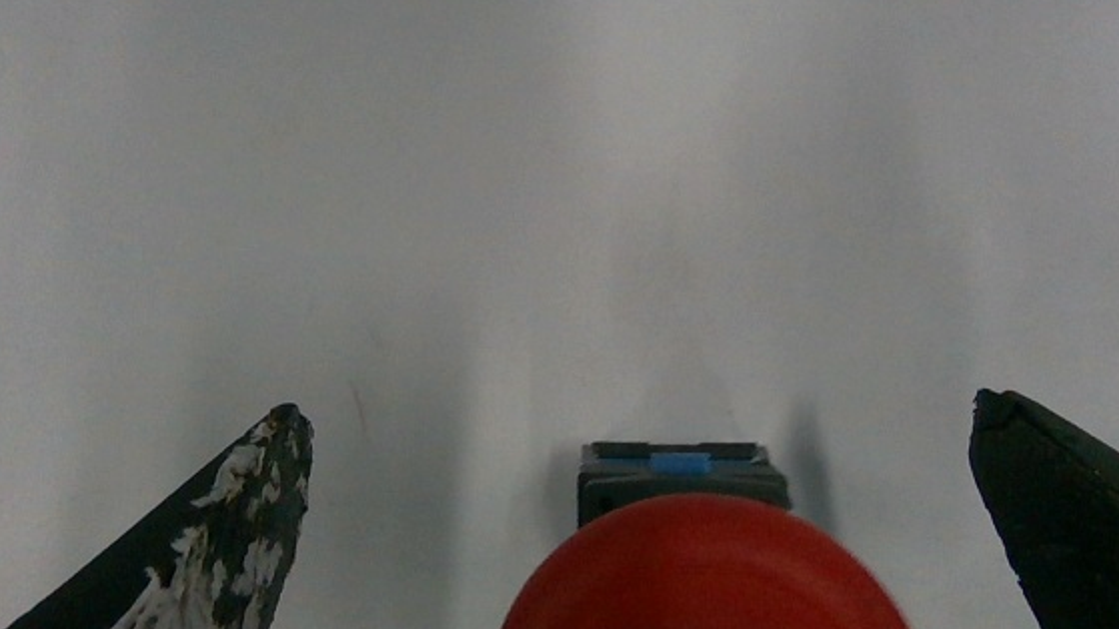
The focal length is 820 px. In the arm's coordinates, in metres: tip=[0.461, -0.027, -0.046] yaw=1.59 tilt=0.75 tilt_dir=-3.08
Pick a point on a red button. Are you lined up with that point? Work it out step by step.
Red button: pixel (709, 599)
Spot straight below the gripper: (642, 428)
Error right in the picture ≈ 0.005 m
Error up in the picture ≈ -0.016 m
Picture right, in the arm's axes = (cos(yaw), sin(yaw)) = (cos(1.59), sin(1.59)) = (-0.019, 1.000)
Picture up, in the arm's axes = (-sin(yaw), cos(yaw)) = (-1.000, -0.019)
Move = error right × picture right + error up × picture up = 0.005 × (-0.019, 1.000) + (-0.016) × (-1.000, -0.019) = (0.016, 0.005) m
Goal = tip + move = (0.461, -0.027) + (0.016, 0.005) = (0.477, -0.022) m
Length of the move = √(0.016² + 0.005²) = 0.017 m
Lined up (within 0.02 m)? 0.017 < 0.02, so yes
